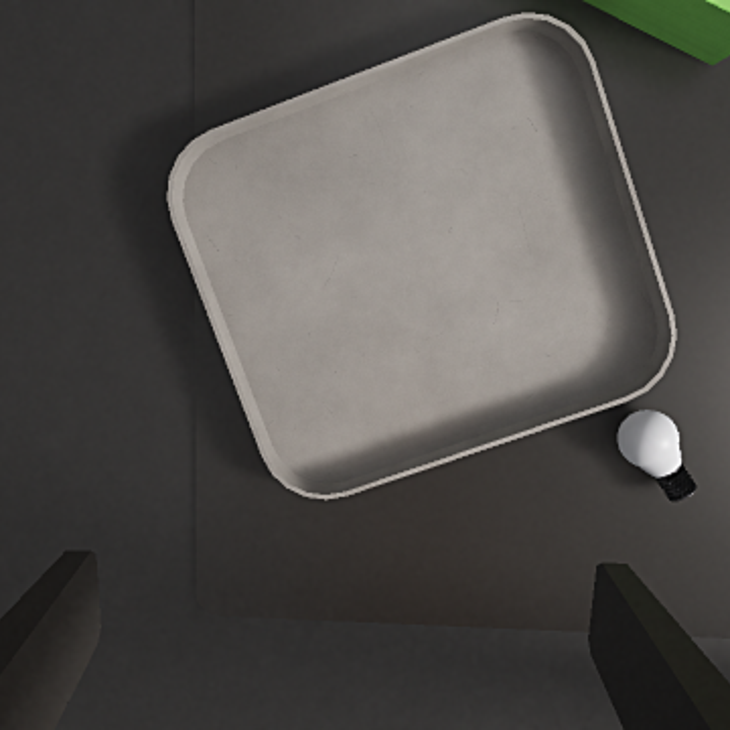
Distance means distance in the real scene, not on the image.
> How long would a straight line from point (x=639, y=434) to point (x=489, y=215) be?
0.14 meters.
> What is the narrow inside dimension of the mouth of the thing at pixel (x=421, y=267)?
0.20 meters.
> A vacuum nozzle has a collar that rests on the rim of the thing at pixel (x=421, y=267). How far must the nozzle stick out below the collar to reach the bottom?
0.02 meters.
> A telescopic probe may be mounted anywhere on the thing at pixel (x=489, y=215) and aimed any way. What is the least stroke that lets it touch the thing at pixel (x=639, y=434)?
0.01 meters.
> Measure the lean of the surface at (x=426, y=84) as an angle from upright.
90 degrees.
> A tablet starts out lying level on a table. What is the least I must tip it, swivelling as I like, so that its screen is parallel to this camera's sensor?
8 degrees.
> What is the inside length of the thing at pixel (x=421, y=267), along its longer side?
0.23 meters.
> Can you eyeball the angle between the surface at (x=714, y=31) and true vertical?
0 degrees.
